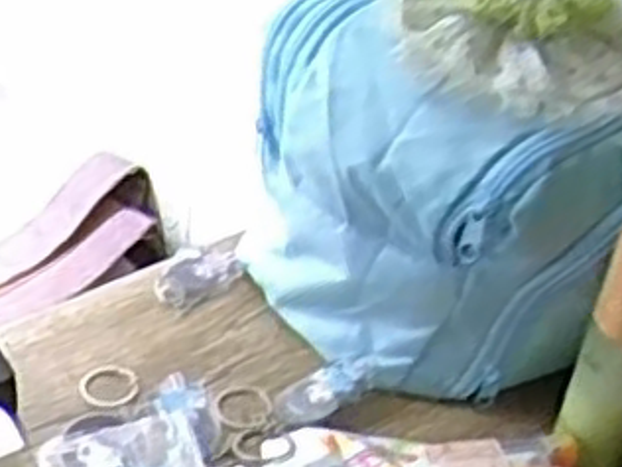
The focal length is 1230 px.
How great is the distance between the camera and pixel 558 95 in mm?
570

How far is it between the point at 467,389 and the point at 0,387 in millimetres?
235

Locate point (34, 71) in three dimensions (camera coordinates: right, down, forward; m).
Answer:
(-0.272, -0.160, 1.196)

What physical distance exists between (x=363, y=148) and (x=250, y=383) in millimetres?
148

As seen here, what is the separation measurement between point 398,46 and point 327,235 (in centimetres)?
10.3

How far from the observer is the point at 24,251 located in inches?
40.08

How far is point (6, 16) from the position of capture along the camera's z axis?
1199mm

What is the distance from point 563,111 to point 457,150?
52 mm

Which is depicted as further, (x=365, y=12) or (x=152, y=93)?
(x=152, y=93)

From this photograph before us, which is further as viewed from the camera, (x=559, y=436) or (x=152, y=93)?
(x=152, y=93)

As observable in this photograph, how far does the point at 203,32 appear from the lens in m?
1.002

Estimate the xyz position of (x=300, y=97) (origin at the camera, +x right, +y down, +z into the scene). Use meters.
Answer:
(-0.006, -0.066, 0.603)

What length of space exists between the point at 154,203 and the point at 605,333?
570mm

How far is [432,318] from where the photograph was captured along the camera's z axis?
2.040ft

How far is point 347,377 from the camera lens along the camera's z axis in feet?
2.071

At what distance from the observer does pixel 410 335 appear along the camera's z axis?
63.3cm

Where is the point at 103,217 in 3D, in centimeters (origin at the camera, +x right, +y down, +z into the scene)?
(-18.0, -1.4, 105.6)

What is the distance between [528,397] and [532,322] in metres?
0.051

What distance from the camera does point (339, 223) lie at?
60.7 cm

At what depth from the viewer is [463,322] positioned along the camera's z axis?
2.027 feet
